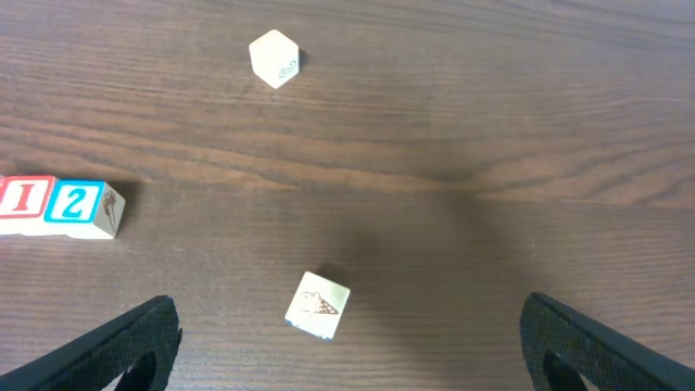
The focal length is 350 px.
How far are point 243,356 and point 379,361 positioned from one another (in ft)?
0.281

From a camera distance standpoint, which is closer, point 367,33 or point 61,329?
point 61,329

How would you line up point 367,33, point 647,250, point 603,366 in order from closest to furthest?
1. point 603,366
2. point 647,250
3. point 367,33

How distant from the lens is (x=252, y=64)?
1.047 feet

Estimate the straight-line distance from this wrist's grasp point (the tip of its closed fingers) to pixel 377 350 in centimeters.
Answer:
15.1

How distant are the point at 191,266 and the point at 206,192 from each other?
56 mm

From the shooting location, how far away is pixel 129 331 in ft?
0.261

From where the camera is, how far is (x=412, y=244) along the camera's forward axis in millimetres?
261

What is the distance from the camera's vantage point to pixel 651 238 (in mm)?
284

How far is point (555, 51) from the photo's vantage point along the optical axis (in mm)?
370

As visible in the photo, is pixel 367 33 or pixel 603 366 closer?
pixel 603 366

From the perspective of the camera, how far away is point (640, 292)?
10.34 inches

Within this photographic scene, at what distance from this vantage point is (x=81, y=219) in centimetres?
21.4

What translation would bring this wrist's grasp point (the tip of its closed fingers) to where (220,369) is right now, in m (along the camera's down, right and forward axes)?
(0.073, -0.075, 0.120)

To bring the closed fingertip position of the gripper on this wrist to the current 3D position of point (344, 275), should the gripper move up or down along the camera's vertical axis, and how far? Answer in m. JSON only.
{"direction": "down", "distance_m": 0.022}

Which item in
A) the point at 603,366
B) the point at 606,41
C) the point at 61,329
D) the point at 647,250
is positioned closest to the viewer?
the point at 603,366

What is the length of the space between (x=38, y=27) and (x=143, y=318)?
0.368 meters

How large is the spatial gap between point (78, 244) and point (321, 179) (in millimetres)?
174

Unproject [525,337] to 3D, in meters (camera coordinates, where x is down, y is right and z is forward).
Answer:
(0.037, 0.047, 0.091)

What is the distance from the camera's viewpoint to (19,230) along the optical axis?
0.225m

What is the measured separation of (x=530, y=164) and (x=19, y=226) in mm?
377

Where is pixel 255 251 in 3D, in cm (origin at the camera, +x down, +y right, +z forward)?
(4.0, -6.2, 24.8)

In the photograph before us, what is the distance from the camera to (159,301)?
91mm

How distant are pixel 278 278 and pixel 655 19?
0.517 meters

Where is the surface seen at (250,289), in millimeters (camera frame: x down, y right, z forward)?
(64, -63, 237)

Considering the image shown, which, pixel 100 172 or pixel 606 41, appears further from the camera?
pixel 606 41

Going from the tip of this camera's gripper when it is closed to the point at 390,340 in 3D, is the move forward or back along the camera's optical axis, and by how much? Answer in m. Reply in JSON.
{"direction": "forward", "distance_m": 0.137}
